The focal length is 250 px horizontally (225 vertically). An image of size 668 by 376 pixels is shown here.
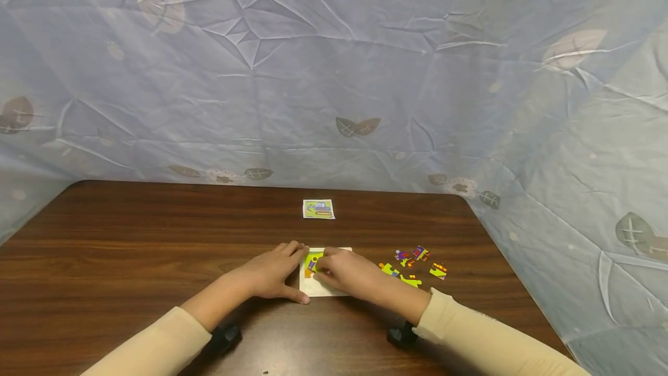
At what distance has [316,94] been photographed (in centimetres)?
45.7

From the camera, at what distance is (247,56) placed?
0.392 metres

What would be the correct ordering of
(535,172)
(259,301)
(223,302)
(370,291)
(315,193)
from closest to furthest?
(223,302)
(370,291)
(259,301)
(535,172)
(315,193)

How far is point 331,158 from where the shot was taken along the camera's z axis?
0.585 meters

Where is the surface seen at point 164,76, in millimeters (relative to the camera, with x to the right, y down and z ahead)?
(-275, -200, 408)

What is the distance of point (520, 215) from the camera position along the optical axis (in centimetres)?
55.1

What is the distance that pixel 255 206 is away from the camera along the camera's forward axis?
604 mm

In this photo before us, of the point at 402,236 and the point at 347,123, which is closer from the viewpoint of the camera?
the point at 347,123

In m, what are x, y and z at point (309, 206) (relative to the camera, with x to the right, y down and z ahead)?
(-0.060, 0.053, 0.619)

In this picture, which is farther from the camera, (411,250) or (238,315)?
(411,250)

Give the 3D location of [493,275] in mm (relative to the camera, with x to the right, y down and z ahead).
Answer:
(337, 206, 532)

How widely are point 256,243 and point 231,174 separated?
20.3 cm

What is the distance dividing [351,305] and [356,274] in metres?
0.105

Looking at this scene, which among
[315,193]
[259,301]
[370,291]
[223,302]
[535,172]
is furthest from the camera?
[315,193]

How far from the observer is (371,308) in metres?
0.447

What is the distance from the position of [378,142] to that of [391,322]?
38.8 cm

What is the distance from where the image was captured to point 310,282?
1.531 feet

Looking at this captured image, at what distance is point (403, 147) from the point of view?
576 mm

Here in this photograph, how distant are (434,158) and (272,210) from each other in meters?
0.416

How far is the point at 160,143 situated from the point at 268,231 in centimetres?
29.7

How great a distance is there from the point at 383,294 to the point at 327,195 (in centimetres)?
35.1

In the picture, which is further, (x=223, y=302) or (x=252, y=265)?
(x=252, y=265)

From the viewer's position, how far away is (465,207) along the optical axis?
701mm
